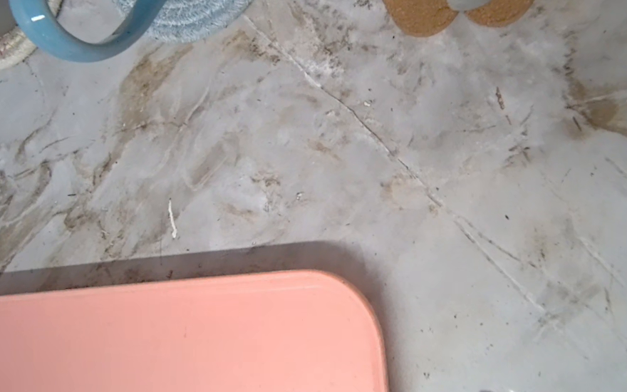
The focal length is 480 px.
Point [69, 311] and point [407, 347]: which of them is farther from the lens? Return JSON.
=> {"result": "point [69, 311]"}
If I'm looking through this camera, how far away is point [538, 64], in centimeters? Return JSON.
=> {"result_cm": 19}
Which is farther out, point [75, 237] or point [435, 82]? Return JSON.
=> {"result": "point [75, 237]"}
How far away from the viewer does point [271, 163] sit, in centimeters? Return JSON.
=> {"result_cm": 25}
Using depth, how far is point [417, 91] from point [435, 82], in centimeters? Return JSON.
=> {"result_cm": 1}
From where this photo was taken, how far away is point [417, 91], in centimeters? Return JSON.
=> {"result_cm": 22}
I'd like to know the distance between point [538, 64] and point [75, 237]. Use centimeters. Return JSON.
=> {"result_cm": 26}
